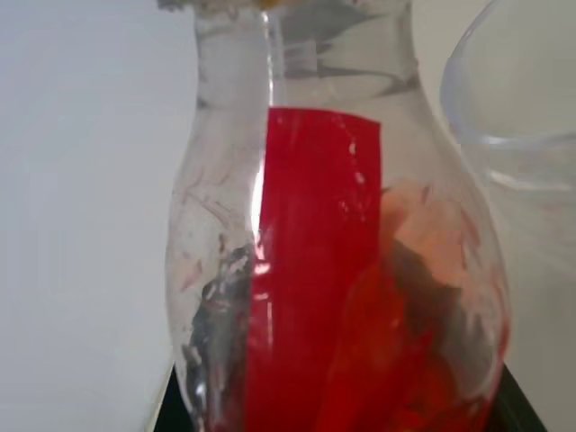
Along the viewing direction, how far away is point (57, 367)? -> 39.7 cm
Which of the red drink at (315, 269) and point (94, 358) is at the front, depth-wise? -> The red drink at (315, 269)
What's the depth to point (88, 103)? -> 38.5 cm
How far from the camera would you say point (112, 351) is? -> 43.5 cm
